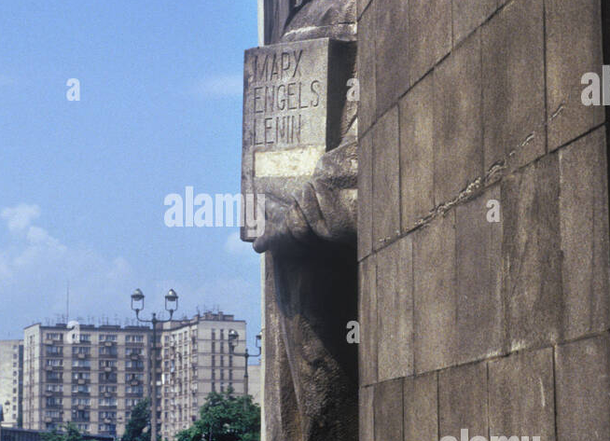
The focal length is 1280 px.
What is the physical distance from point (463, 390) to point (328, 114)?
4373mm

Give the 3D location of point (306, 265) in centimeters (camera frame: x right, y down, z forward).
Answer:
(1, 35, 1006)

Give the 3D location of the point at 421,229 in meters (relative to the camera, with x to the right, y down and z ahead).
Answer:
(0.63, 0.05, 6.99)

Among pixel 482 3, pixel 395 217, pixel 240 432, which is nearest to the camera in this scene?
pixel 482 3

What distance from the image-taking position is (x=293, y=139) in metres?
10.4

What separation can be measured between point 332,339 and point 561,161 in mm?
5155

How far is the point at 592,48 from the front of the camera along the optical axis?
499 centimetres

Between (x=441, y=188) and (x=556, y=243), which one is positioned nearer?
(x=556, y=243)

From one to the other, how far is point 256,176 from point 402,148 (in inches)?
137

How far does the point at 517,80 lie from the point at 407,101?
1.57 meters

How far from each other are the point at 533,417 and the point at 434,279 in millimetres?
1516

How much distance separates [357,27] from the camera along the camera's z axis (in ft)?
29.4

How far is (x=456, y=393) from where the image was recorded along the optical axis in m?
6.26

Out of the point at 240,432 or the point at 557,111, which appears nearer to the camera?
the point at 557,111

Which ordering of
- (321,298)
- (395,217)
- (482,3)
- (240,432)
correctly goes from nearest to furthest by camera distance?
(482,3)
(395,217)
(321,298)
(240,432)

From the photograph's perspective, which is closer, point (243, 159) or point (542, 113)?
point (542, 113)

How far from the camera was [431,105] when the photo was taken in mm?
6880

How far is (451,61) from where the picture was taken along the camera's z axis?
6.59 meters

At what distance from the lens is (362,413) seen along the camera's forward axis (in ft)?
26.1

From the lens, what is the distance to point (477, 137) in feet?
20.4

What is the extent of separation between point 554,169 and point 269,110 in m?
5.53

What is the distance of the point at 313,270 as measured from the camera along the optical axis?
33.0ft

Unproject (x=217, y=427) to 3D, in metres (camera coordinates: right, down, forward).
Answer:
(-2.50, 5.94, 36.52)
